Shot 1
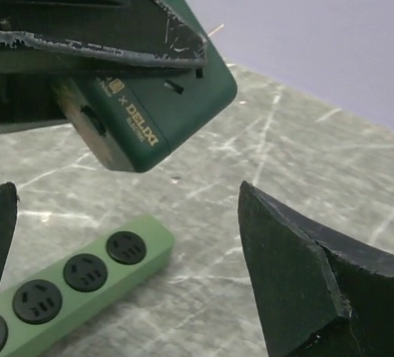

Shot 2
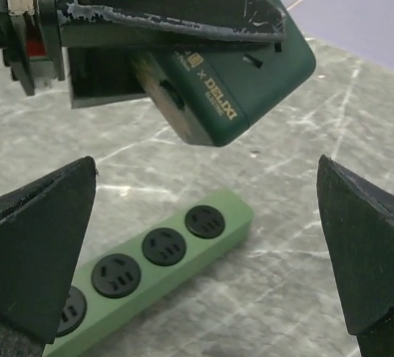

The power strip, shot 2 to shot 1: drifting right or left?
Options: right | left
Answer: left
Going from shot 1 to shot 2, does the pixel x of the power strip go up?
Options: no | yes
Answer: yes
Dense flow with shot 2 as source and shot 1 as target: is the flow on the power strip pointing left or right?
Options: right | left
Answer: left
